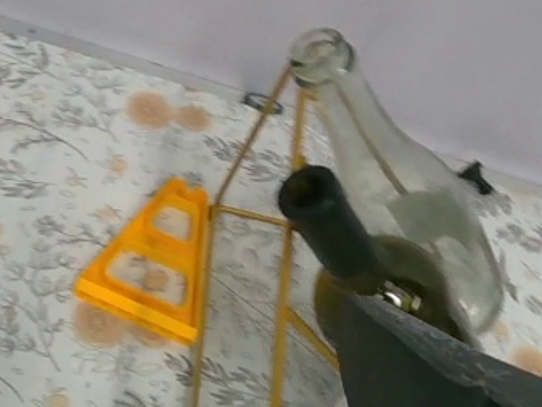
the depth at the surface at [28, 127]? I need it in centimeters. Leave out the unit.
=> 55.6
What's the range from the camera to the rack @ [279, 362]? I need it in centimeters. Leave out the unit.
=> 33.1
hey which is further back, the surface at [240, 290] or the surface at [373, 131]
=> surface at [240, 290]
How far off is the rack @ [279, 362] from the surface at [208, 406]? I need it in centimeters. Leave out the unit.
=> 18.3
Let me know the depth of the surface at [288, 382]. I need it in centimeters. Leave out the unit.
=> 52.4
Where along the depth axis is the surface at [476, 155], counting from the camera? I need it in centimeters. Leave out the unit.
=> 70.7
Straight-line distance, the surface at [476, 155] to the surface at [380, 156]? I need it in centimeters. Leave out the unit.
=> 32.5
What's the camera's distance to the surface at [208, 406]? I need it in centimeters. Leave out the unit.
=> 49.2
